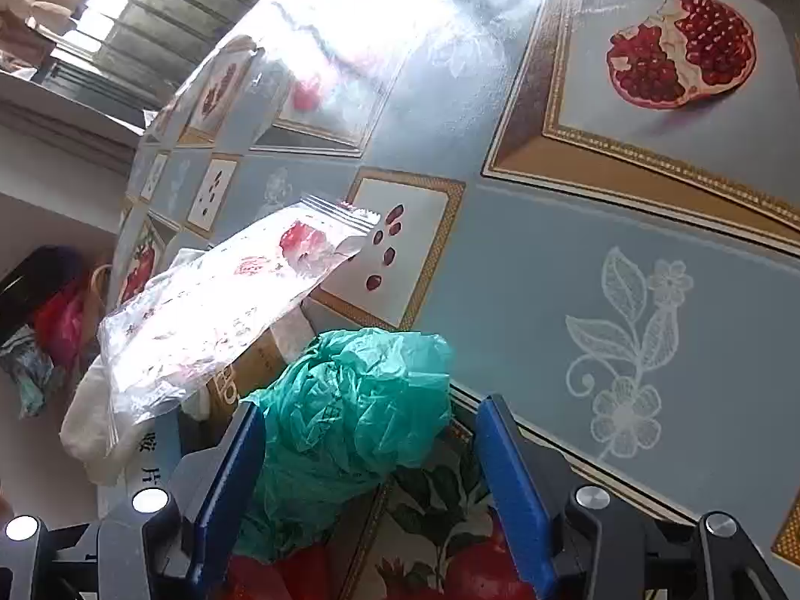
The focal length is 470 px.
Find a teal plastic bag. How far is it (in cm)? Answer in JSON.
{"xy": [361, 405], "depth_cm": 12.4}
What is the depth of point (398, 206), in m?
0.19
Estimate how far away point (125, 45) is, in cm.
199.4
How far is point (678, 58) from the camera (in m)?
0.12
